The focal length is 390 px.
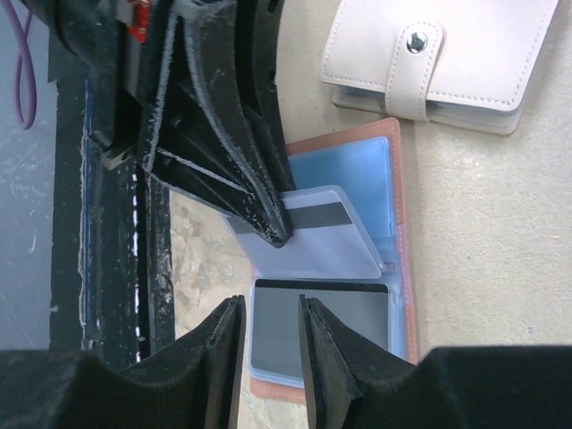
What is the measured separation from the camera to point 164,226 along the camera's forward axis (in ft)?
1.004

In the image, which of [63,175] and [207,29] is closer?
[207,29]

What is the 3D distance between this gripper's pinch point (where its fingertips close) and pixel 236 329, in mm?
29

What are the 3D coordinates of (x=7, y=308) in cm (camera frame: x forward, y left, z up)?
(38.4, 28.4, -9.6)

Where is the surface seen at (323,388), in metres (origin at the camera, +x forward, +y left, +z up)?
(0.080, -0.008, -0.036)

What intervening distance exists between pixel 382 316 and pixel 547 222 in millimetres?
90

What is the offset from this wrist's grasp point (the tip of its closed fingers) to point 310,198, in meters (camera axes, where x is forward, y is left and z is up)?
(0.035, -0.017, 0.045)

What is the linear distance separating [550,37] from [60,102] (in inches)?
16.17

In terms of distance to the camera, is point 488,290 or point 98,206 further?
point 98,206

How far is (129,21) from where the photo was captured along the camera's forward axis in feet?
0.418

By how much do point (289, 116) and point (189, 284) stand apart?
14.1 cm

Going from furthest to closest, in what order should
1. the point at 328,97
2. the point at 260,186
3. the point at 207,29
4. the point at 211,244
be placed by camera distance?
the point at 211,244 > the point at 328,97 > the point at 260,186 > the point at 207,29

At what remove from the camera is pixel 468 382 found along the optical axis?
1.26 inches

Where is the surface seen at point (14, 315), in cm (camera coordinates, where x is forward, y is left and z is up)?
(37.6, 27.2, -10.1)

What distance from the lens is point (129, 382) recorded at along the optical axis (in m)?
0.042

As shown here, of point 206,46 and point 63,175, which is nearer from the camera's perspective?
point 206,46

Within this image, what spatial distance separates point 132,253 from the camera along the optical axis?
0.313 metres

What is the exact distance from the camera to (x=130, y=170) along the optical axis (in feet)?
1.076

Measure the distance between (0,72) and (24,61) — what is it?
6.4 centimetres

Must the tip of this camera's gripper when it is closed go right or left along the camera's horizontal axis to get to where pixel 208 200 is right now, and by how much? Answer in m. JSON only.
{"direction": "left", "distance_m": 0.034}

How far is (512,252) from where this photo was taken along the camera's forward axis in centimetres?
19.1

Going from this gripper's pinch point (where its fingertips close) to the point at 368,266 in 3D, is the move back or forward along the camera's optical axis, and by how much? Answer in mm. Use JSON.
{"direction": "forward", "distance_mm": 49}

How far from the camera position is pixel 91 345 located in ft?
1.053

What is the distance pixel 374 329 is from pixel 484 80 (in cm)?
13.0

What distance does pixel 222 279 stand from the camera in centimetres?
27.2

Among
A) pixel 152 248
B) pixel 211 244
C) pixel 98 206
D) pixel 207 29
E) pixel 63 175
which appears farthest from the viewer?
pixel 63 175

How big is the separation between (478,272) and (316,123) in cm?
12.9
